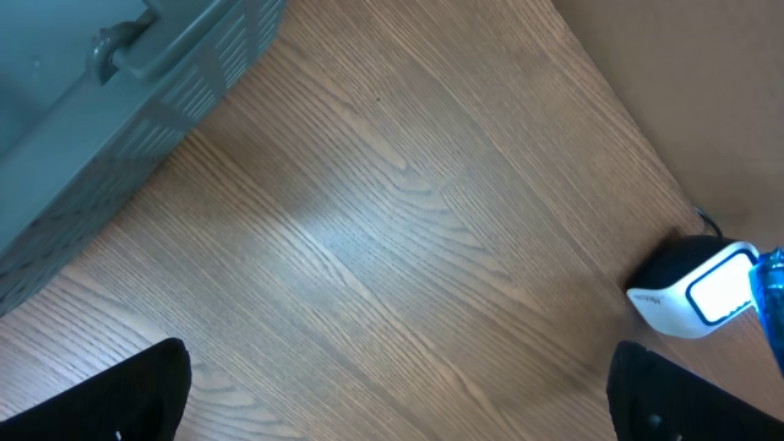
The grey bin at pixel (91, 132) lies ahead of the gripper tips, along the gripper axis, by 3.6 in.
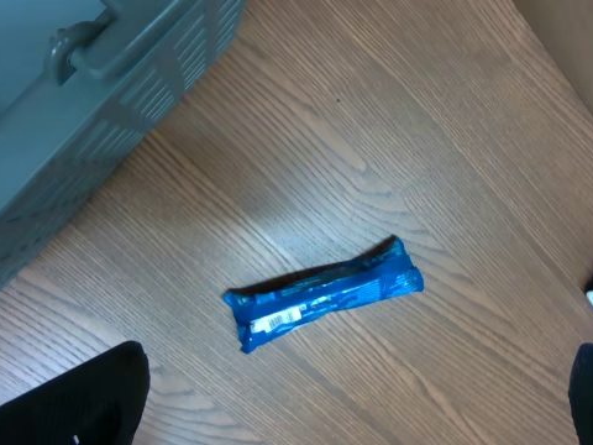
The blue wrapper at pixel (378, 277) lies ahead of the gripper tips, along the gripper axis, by 10.5 in.
